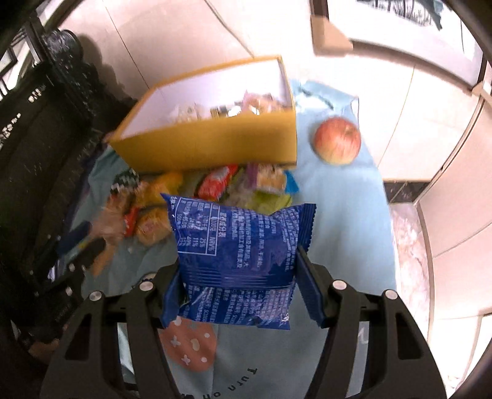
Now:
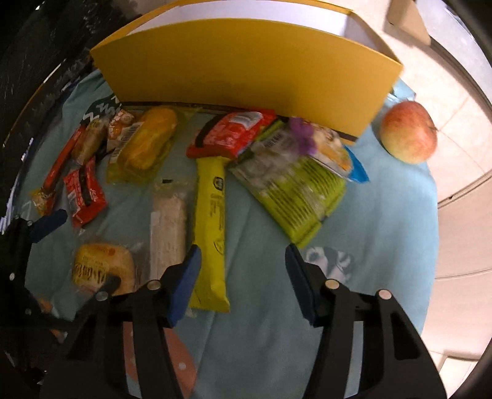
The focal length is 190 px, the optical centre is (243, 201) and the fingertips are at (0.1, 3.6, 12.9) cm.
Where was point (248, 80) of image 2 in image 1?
[215, 150]
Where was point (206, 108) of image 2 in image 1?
[197, 169]
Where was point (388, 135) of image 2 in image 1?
[319, 151]
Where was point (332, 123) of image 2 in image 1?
[274, 159]
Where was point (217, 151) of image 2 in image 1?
[206, 199]
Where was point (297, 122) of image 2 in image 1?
[250, 167]
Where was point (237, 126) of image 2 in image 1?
[215, 181]
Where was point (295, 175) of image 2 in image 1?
[253, 201]
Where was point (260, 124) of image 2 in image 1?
[229, 175]
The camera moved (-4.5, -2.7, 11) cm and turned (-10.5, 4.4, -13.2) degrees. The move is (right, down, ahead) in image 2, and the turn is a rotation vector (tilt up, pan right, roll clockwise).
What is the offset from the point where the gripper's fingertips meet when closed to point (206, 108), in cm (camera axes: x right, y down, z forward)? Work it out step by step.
Same point in image 1: (197, 169)
Lens distortion: too large to triangulate
Depth ≈ 19.6 cm
Right of the camera ≈ -4.3 cm
Down from the camera ≈ -10.6 cm
From the fingertips = (right, down, depth) − fingertips = (-4.3, -10.6, 19.6) − (0.1, 3.6, 12.9) = (-4.4, -14.2, 6.7) cm
Between the fingers? no
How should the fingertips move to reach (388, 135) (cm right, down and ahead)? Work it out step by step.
Same point in image 1: (319, 151)
Lens distortion: too large to triangulate
Depth ≈ 16.0 cm
Right of the camera ≈ 16.7 cm
Down from the camera ≈ -7.5 cm
From the fingertips = (right, down, depth) − fingertips = (16.7, -7.5, 16.0) − (0.1, 3.6, 12.9) = (16.6, -11.1, 3.1) cm
Between the fingers? no
